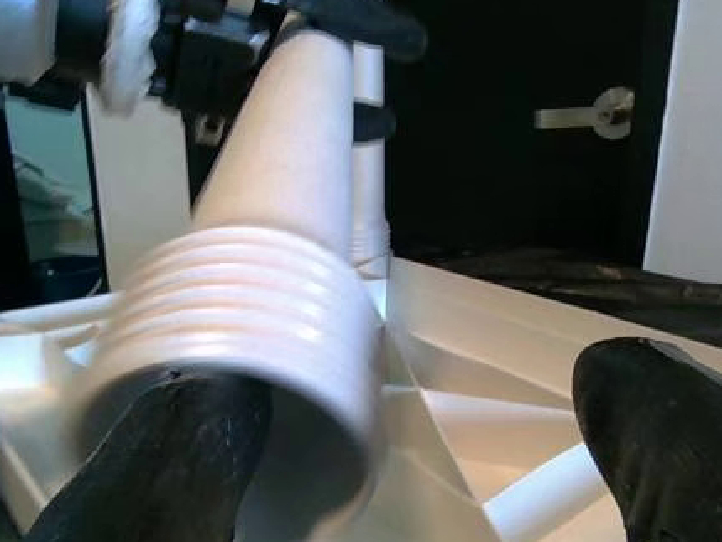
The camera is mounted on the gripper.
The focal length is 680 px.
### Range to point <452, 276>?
Close to 56.8 centimetres.

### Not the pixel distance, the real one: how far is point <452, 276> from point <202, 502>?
Straight line: 50.6 centimetres.

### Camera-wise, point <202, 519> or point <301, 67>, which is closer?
Point <202, 519> sits closer.

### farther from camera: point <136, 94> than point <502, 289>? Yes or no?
no

